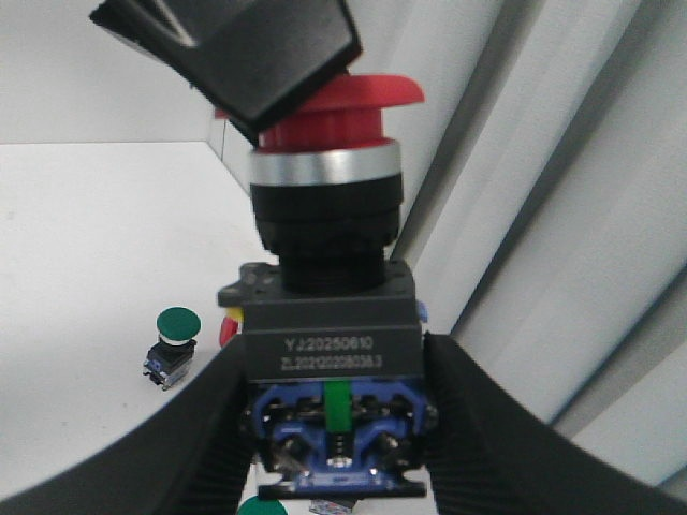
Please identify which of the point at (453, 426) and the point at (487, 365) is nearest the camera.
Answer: the point at (453, 426)
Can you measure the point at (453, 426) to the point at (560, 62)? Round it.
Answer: 37 centimetres
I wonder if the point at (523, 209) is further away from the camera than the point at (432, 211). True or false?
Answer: false
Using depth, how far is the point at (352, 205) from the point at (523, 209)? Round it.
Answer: 41 centimetres
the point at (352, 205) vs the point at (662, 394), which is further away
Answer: the point at (662, 394)
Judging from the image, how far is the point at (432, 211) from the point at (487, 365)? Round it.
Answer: 16 centimetres
